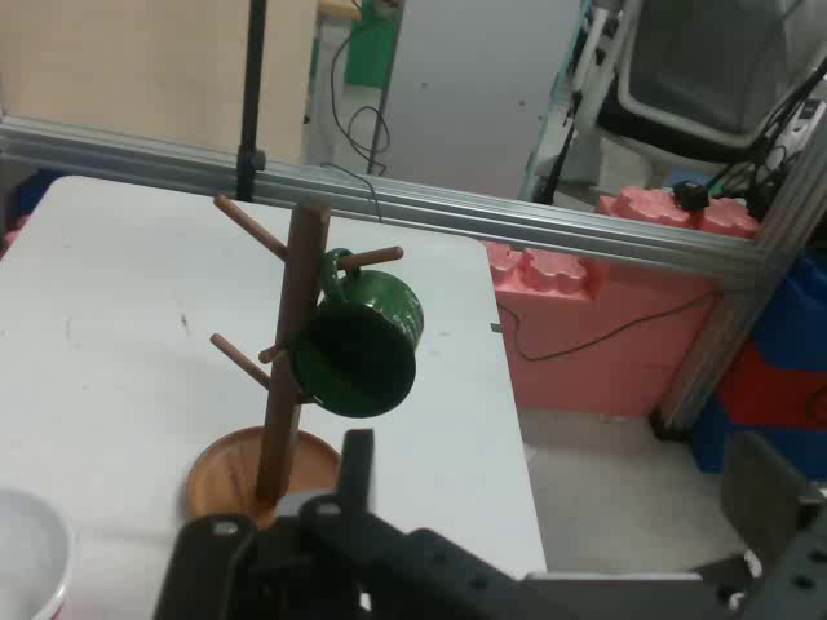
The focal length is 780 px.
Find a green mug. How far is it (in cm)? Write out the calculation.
Pixel: (352, 354)
Edge pixels: (332, 411), (387, 274)
Size in the image = √((387 − 332)² + (411 − 274)²) = 148 px
Physical size ≈ 10.7 cm
Distance from the camera = focal length × physical size / size in the image = 780 × 10.7 / 148 = 56.4 cm
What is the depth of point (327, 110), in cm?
141.0
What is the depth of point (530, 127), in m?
1.466
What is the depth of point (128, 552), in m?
0.648
